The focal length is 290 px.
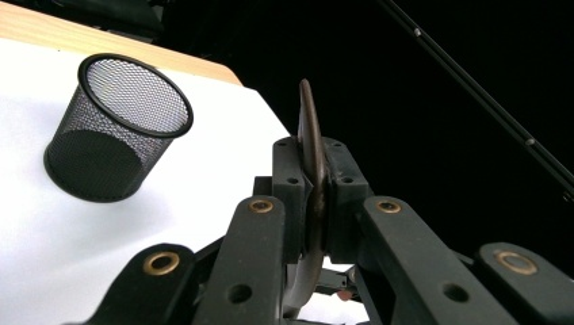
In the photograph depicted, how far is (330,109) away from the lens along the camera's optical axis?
1.29 meters

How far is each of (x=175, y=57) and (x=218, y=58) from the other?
988mm

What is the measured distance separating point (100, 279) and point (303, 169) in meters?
0.21

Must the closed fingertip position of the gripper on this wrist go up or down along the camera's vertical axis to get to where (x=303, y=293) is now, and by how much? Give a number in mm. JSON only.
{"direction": "down", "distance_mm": 39}

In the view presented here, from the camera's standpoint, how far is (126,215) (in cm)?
26.9

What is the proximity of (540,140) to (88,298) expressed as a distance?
116.4cm

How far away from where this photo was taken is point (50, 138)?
265mm

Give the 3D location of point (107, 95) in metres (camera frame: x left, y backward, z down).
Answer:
(0.161, -0.263, -0.060)

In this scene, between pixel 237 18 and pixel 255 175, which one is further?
pixel 237 18

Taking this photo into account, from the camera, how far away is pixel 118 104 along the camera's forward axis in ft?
0.90

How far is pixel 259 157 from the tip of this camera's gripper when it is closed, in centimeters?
39.0

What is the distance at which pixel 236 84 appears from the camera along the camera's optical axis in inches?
26.46

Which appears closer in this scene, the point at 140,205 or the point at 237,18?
the point at 140,205

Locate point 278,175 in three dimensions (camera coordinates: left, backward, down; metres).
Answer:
(0.002, -0.088, 0.004)

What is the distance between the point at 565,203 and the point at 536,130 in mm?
235

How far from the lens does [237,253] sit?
0.06 m

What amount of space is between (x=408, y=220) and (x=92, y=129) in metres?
0.22

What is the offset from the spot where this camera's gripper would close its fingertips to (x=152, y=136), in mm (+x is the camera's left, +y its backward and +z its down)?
(109, -104, -26)

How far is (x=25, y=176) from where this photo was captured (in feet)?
0.76

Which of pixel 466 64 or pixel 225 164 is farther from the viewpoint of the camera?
pixel 466 64

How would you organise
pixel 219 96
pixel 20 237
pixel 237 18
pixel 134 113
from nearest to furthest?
pixel 20 237 < pixel 134 113 < pixel 219 96 < pixel 237 18

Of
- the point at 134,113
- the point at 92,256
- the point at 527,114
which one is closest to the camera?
the point at 92,256

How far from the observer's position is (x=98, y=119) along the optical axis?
0.676 ft

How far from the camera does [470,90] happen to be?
38.14 inches

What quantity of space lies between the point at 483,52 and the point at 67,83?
3.741 ft

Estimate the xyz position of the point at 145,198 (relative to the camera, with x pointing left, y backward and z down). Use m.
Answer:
(0.141, -0.295, 0.037)

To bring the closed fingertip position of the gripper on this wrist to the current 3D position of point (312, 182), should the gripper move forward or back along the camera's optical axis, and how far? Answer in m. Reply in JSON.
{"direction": "back", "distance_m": 0.022}
